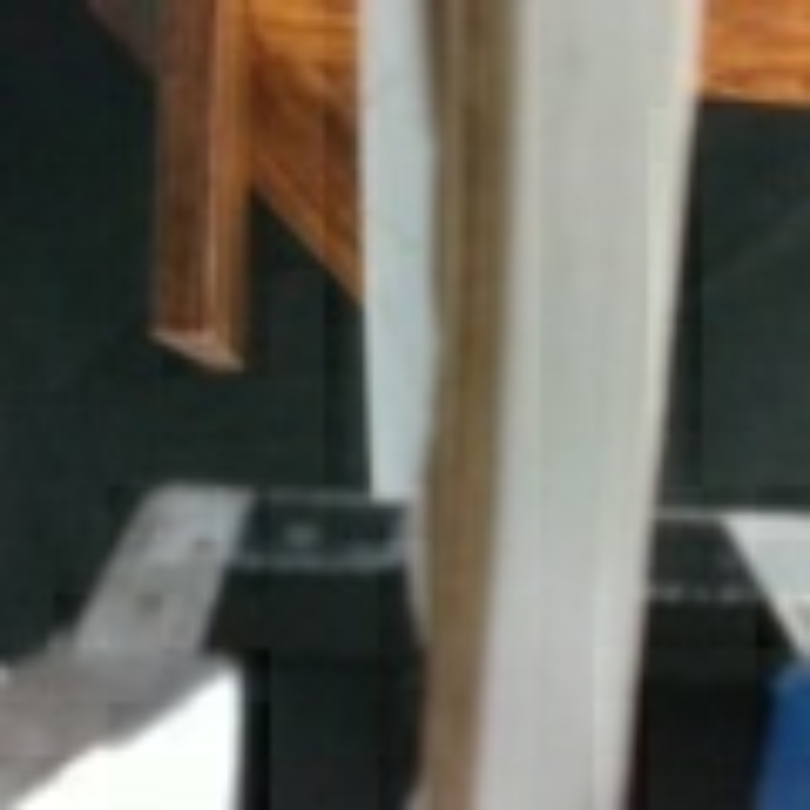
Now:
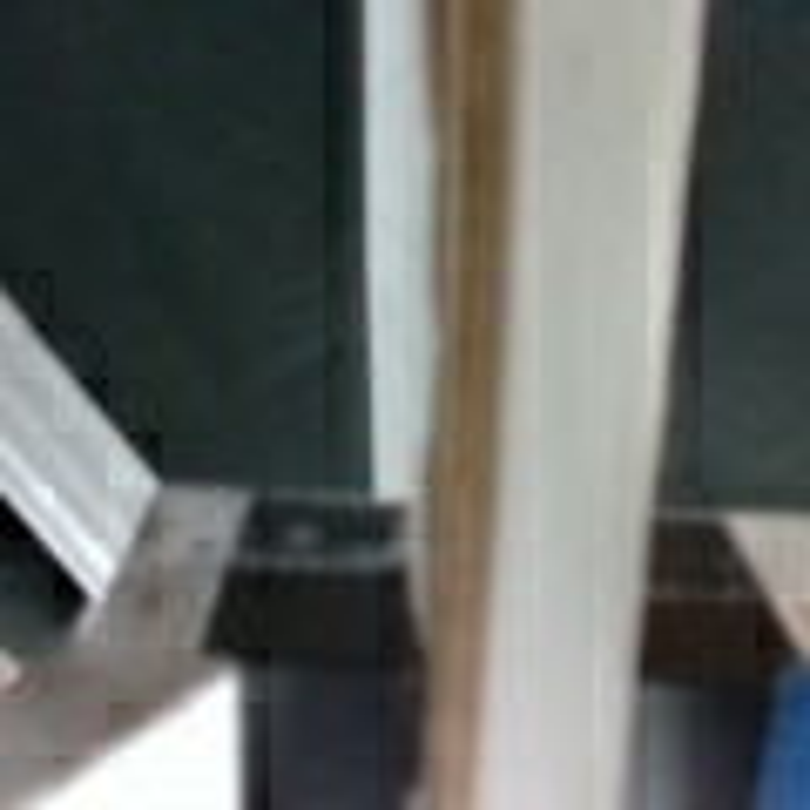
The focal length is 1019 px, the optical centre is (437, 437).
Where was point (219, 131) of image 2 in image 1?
[137, 491]
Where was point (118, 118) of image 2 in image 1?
[44, 491]
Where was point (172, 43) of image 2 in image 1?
[94, 430]
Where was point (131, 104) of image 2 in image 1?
[57, 479]
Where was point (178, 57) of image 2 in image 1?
[100, 439]
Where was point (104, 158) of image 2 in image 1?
[31, 525]
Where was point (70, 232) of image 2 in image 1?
out of view
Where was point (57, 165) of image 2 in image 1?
out of view
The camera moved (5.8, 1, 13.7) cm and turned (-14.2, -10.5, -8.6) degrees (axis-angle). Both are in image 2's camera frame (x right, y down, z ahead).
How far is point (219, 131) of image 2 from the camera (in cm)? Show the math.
In image 1: (137, 491)
Lens distortion: small
Without the rotation = (137, 491) rotated by (14.2, 10.5, 8.6) degrees = (342, 207)
Shift in x = 342 − 219 = 123 px
Pixels from centre = 342 − 437 = -95 px
Depth = (focal length × move right − pixels from centre × move ahead) ÷ shift = (1019 × 5.8 − (-95) × 13.7) ÷ 123 = (5910.2 − (-1301.5)) ÷ 123 = 7211.7 ÷ 123 = 58.6 cm
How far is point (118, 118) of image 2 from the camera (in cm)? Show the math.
In image 1: (44, 491)
Lens distortion: small
Without the rotation = (44, 491) rotated by (14.2, 10.5, 8.6) degrees = (255, 195)
Shift in x = 255 − 118 = 137 px
Pixels from centre = 255 − 437 = -182 px
Depth = (focal length × move right − pixels from centre × move ahead) ÷ shift = (1019 × 5.8 − (-182) × 13.7) ÷ 137 = (5910.2 − (-2493.4)) ÷ 137 = 8403.6 ÷ 137 = 61.3 cm
